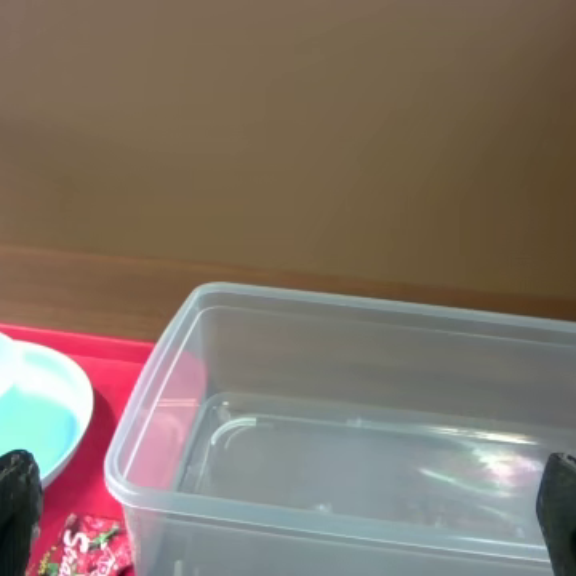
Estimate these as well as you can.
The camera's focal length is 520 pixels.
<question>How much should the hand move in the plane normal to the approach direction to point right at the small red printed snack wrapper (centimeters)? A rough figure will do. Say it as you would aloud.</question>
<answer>left by ten centimetres, then down by sixteen centimetres</answer>
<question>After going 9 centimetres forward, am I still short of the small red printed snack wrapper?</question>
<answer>yes</answer>
